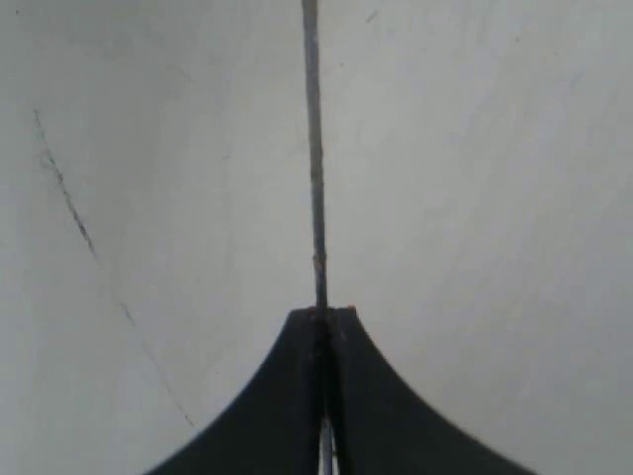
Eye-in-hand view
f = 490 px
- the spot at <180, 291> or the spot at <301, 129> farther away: The spot at <180, 291>.
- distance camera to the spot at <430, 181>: 171mm.
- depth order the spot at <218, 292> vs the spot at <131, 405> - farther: The spot at <131, 405>.
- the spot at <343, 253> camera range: 191mm.
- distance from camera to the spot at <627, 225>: 162mm.
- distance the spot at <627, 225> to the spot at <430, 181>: 65mm.
